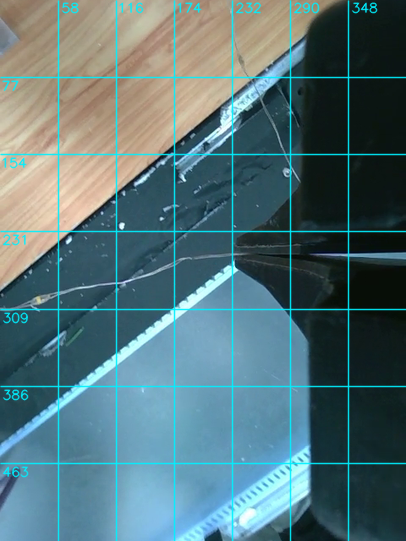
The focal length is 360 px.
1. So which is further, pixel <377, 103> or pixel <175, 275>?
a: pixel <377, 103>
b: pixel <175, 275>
b
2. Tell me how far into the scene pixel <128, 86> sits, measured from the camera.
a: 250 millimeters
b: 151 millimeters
a
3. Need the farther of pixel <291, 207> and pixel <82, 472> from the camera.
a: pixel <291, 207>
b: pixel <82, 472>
b
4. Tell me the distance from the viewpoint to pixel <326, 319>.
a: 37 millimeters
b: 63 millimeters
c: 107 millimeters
a
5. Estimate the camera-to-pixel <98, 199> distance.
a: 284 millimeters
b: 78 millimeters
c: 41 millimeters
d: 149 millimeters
a
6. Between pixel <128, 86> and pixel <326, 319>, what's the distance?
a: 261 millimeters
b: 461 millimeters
a
